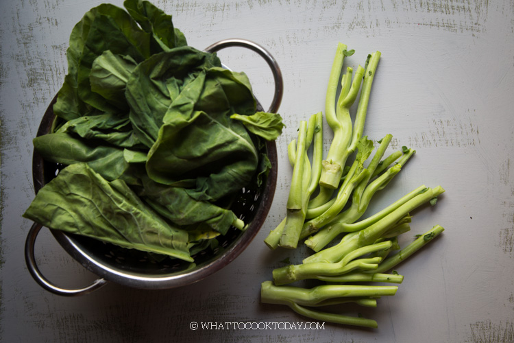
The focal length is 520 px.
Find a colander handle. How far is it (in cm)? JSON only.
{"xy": [42, 278], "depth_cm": 49.6}
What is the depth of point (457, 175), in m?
0.613
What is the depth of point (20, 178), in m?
0.604
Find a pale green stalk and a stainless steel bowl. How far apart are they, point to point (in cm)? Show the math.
Pale green stalk: pixel (373, 228), depth ≈ 56.4 cm
Stainless steel bowl: pixel (140, 261), depth ≈ 51.5 cm
Difference across the image ≈ 24.1 cm
Depth difference = 56.4 − 51.5 = 4.9 cm
Straight-line distance = √(difference across the image² + depth difference²) = √(24.1² + 4.9²) = 24.6 cm
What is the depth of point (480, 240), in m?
0.603
